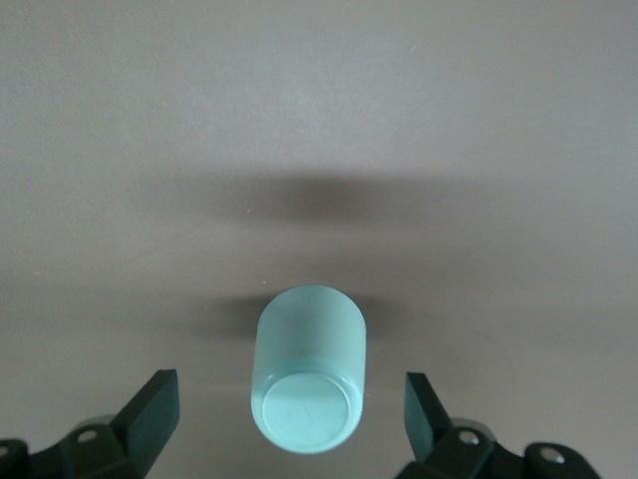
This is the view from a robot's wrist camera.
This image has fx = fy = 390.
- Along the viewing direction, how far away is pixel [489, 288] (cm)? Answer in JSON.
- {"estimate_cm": 26.1}
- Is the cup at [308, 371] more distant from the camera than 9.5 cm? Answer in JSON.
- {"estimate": true}
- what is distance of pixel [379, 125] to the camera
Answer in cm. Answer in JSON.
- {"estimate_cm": 23.7}
